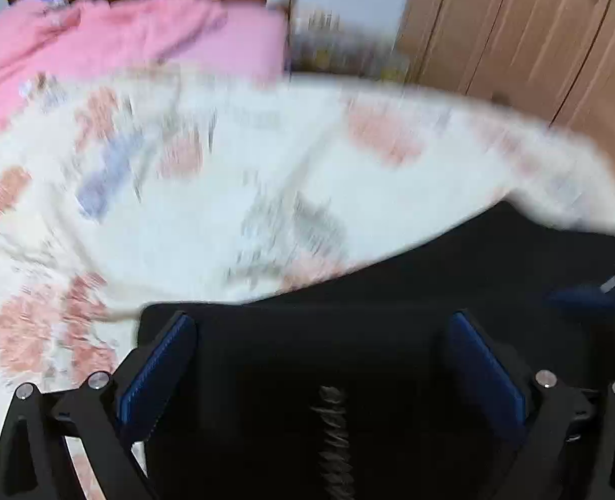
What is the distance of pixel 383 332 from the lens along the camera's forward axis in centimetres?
13.0

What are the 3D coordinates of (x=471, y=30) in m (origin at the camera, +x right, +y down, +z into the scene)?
(0.559, -0.744, 0.754)

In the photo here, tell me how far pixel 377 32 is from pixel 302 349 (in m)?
1.664

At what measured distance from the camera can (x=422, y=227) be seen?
8.66 inches

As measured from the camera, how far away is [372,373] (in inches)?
4.80

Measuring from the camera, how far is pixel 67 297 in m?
0.154

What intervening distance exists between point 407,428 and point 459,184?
22.1 centimetres

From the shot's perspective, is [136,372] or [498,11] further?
[498,11]

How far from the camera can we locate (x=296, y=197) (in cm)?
22.3

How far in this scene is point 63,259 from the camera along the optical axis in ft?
0.552

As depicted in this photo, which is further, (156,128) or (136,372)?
(156,128)

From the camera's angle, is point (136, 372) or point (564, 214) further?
point (564, 214)

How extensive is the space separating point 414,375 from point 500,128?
383 mm

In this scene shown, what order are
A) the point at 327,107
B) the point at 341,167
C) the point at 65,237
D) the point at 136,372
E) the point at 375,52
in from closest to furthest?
1. the point at 136,372
2. the point at 65,237
3. the point at 341,167
4. the point at 327,107
5. the point at 375,52

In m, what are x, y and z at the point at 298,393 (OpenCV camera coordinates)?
(-0.004, 0.060, 0.120)

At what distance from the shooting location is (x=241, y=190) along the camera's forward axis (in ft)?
0.724

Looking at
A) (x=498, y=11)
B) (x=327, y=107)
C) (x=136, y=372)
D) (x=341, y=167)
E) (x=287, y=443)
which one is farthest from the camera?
(x=498, y=11)

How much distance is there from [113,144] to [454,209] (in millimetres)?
319

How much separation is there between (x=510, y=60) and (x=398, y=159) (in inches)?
30.21

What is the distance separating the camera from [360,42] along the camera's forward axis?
1.117 metres

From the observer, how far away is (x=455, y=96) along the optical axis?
93.0 cm

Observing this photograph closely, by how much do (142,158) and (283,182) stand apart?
0.417 ft

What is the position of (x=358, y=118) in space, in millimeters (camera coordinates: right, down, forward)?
(51, -133, 295)
